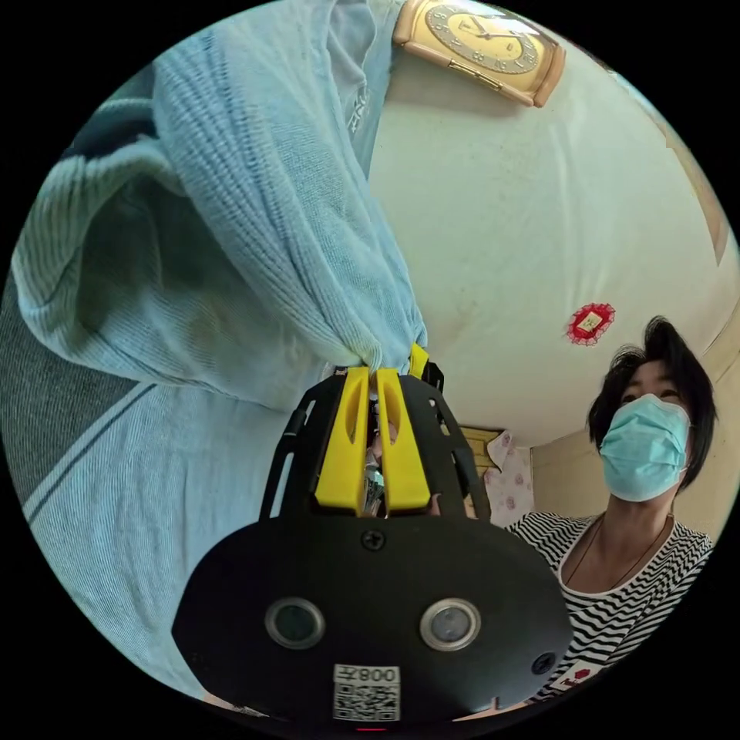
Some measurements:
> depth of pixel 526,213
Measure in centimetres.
about 45.9 cm
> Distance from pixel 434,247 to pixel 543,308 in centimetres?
about 59.0 cm
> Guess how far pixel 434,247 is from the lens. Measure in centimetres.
about 65.1 cm
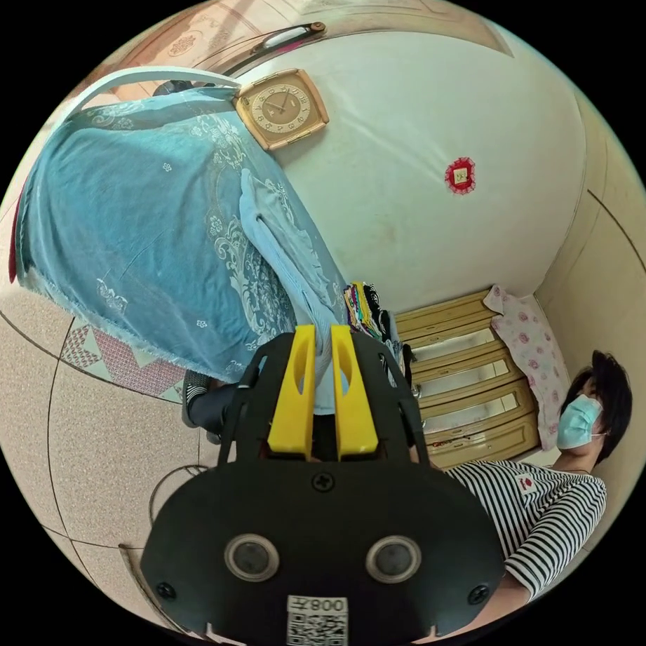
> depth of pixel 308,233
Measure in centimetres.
about 115.2 cm
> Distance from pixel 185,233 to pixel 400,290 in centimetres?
about 222.3 cm
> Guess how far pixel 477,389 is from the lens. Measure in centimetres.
about 177.0 cm
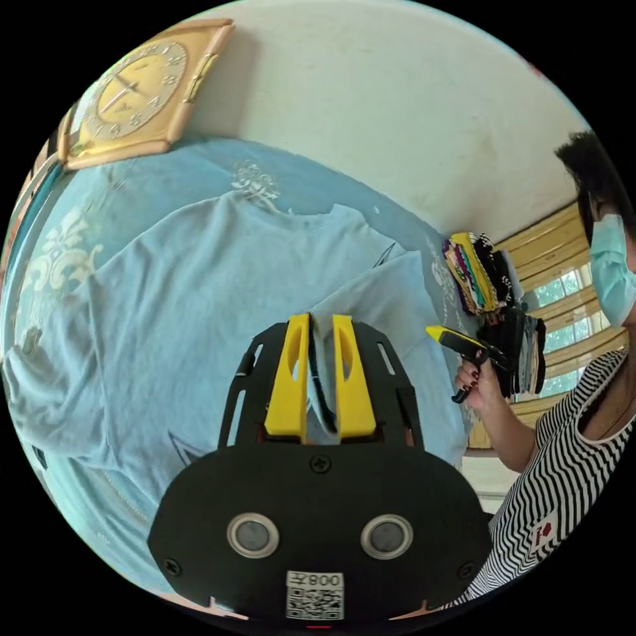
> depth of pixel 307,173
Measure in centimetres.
about 44.1 cm
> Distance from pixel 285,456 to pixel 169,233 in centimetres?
about 35.8 cm
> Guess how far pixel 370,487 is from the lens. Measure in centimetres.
about 4.0 cm
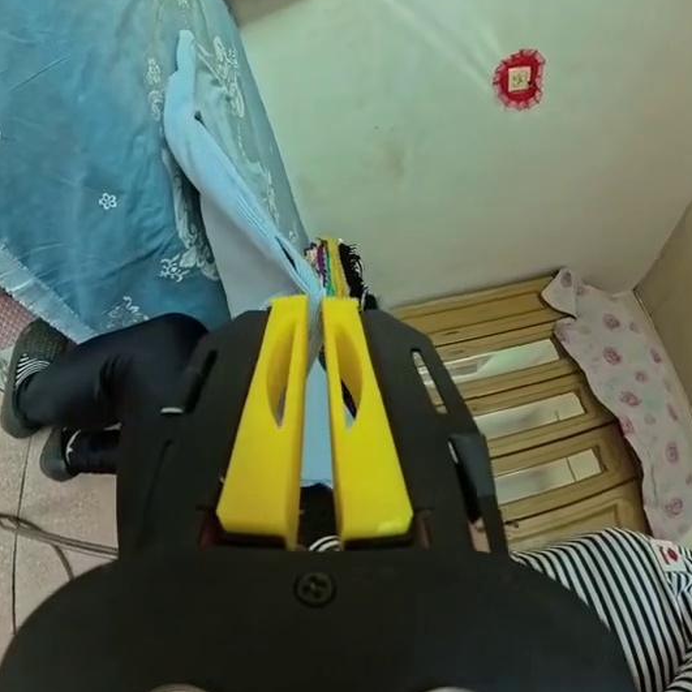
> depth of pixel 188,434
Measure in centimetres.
about 7.6 cm
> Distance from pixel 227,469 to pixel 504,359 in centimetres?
about 275.7 cm
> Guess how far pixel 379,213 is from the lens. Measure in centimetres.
about 201.5 cm
